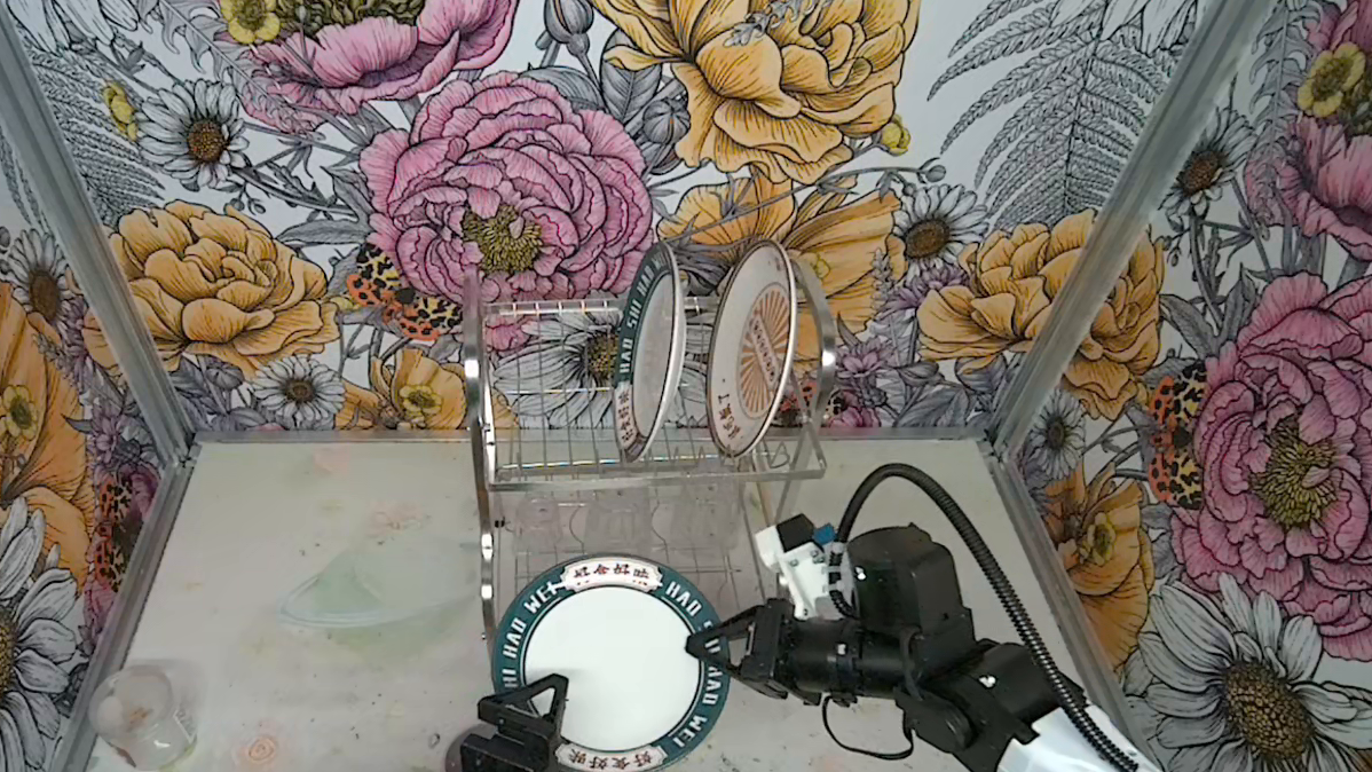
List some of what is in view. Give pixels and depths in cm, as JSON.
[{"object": "pink patterned white plate", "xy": [747, 380], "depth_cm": 85.9}]
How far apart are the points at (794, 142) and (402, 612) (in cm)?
70.7
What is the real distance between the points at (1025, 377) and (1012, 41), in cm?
45.9
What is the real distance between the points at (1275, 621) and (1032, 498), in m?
0.44
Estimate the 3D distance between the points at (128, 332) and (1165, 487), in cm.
125.1
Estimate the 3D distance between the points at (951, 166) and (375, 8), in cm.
65.0
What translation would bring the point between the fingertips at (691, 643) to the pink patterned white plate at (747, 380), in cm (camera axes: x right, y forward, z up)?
7.1, 10.5, 24.3
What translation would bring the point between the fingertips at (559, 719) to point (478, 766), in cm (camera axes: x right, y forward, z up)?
-6.0, -8.4, -1.5
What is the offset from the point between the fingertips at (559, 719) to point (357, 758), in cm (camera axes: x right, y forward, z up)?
-21.6, 21.0, -9.1
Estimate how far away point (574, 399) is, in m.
1.25
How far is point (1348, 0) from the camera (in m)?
0.75
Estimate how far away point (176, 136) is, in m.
0.96
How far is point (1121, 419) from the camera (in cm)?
104.8
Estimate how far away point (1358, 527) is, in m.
0.74
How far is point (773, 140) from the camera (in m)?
0.97
